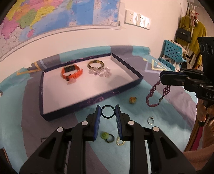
If I drew a straight line from the yellow charm at column 132, row 99 to the surface at column 76, row 55, how long would it be?
1. 25 in
2. 5 in
3. 53 in
4. 12 in
=> 4.
What depth would a depth sensor at the camera report for the surface at column 136, row 77?
1. 31 in
2. 11 in
3. 18 in
4. 54 in
=> 2.
What depth does the camera see the navy tray at column 93, row 99 at?
1. 7 in
2. 13 in
=> 1.
